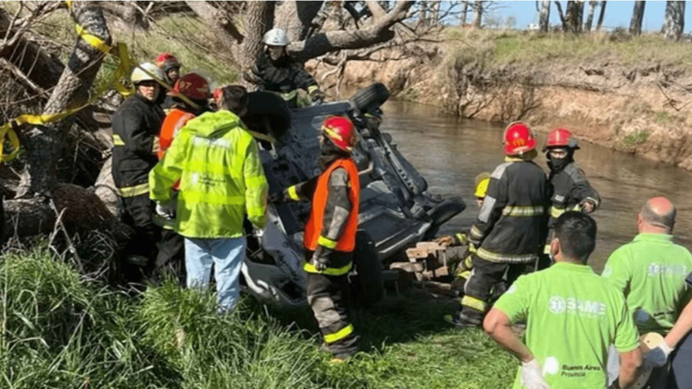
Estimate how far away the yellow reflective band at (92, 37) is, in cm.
527.0
